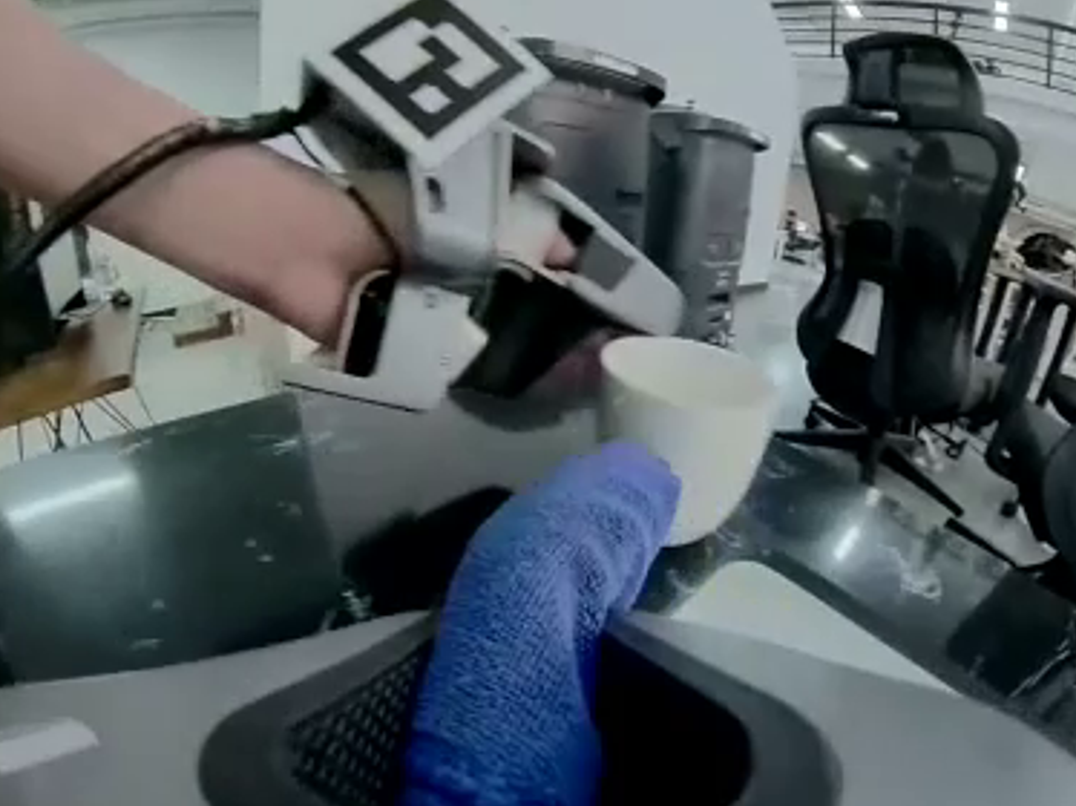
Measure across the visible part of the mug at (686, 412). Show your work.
Physical span ≈ 9.9 cm
Opposite edges: (686, 341), (686, 545)
Span in pixels = 545 − 341 = 204 px
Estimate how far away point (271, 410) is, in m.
0.279
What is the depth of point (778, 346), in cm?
229.8
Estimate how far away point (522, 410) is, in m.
0.306
